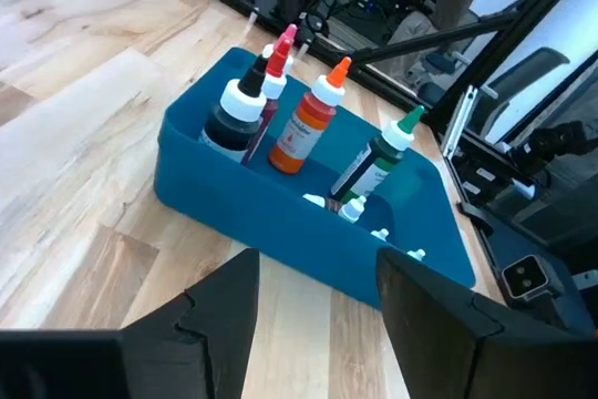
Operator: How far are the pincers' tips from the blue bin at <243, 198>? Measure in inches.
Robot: Around 5.6 inches, I'd say.
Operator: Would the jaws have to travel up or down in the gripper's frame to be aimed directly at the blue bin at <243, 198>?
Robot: Go down.
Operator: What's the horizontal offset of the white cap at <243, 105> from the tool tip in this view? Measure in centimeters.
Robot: 3.9 centimeters left or so.
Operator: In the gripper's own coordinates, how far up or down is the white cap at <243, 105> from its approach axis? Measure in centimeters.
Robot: You'd move 3.6 centimeters up.
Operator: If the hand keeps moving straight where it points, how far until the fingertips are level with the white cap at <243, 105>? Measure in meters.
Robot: 0.137 meters forward.
